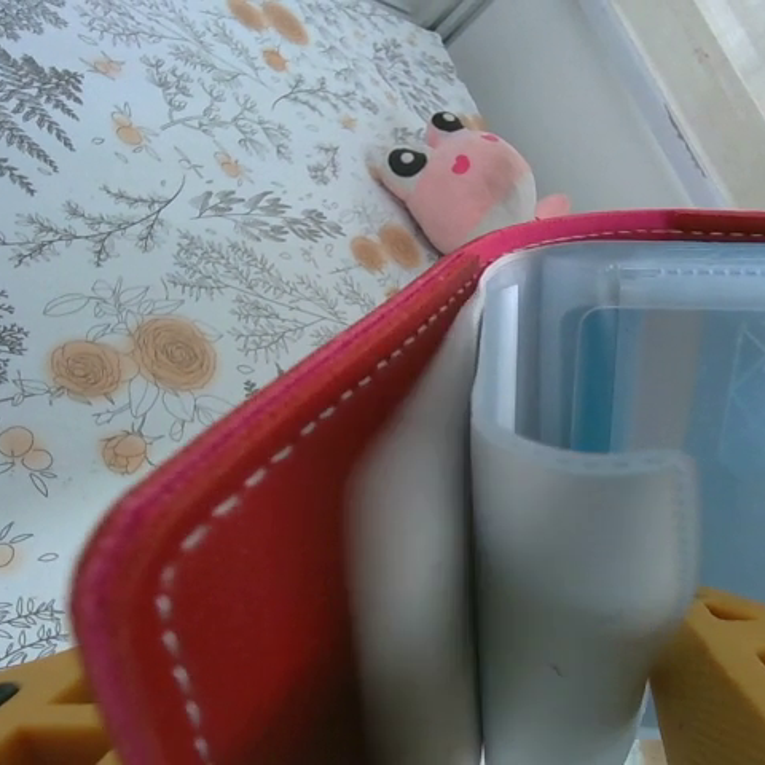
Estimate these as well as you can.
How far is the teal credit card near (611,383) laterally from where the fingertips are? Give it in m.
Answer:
right by 0.022
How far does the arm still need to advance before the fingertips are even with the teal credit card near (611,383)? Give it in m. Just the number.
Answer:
0.022
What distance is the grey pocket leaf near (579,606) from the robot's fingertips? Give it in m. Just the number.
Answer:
0.030
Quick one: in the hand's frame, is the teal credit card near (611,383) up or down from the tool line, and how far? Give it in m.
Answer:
up by 0.028
